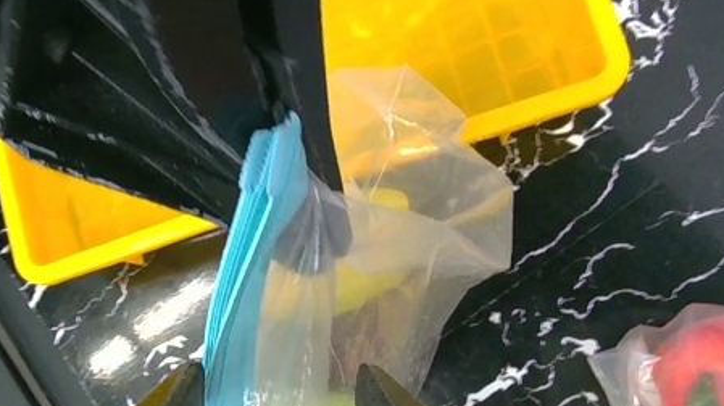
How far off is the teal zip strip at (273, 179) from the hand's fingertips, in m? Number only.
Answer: 0.052
